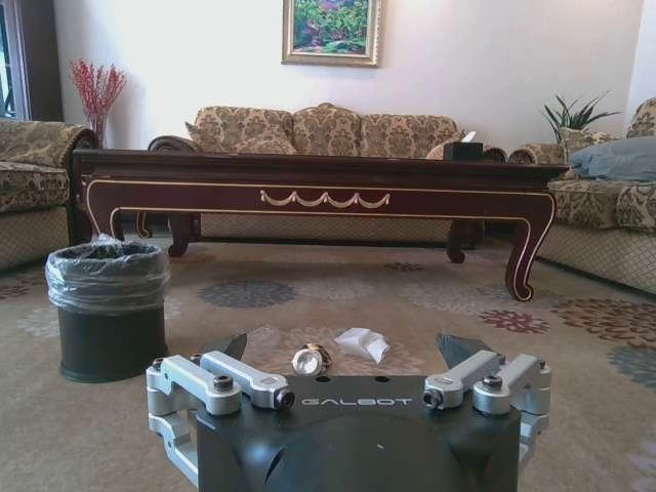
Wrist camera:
Okay, the spot at <336, 336> versus the small black tissue box at <469, 150>: which one's closer to the camera? Reply in plain English.

The spot at <336, 336>, by the look of it.

Which is further into the scene, the spot at <169, 205> or the spot at <377, 118>? Reply in plain English.

The spot at <377, 118> is farther.

What's the depth of the long table at <308, 190> in this frame? Reply in plain English.

I'd estimate 1.41 meters.

How far from the long table at <308, 190> is the spot at <377, 118>? Reply in plain English.

Approximately 1.97 meters.

I need to know if the spot at <459, 126> is closer than 1.4 meters to the camera. Reply YES or NO.

NO.

What depth does the camera see the spot at <39, 117> at? Reply in plain English.

Estimated at 2.93 meters.

Compare the depth of the spot at <555, 236> and the spot at <506, 82>; which is closer to the camera? Reply in plain English.

Closer: the spot at <555, 236>

